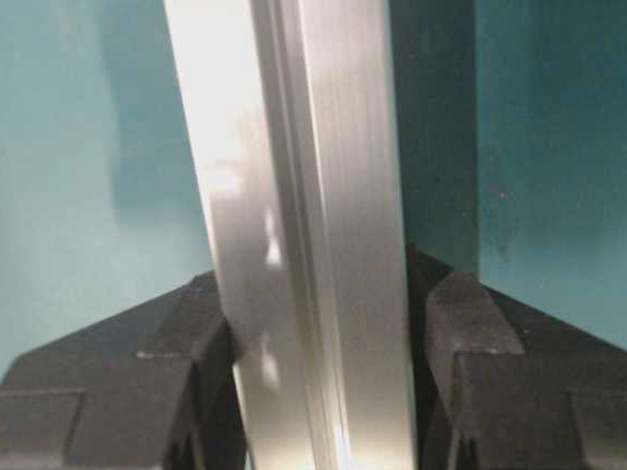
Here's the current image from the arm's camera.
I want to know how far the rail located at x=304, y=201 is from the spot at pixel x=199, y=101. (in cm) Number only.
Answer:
2.2
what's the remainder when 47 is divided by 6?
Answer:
The remainder is 5.
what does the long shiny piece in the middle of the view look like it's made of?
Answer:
It looks like brushed metal.
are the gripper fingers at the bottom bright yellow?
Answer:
no, they're black
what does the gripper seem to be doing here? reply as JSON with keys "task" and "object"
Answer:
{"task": "gripping or about to grip", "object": "long silver piece"}
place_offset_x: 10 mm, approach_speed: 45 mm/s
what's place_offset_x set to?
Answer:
The place_offset_x is set to 10 mm.
